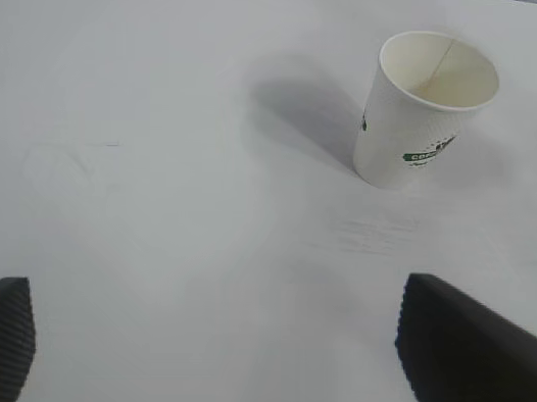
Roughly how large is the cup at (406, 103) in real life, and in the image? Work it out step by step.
Physical span ≈ 12.9 cm
Opposite edges: (353, 158), (465, 44)
Span in pixels = √((465 - 353)² + (158 - 44)²) = 160 px
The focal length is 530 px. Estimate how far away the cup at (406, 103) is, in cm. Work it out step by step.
Distance from the camera = focal length · physical span / span in pixels = 530 · 12.9 / 160 = 42.7 cm
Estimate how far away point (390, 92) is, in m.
0.39
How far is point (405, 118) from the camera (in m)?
0.40
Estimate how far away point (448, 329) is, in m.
0.10
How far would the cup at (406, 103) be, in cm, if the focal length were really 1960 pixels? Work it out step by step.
Distance from the camera = focal length · physical span / span in pixels = 1960 · 12.9 / 160 = 158.0 cm
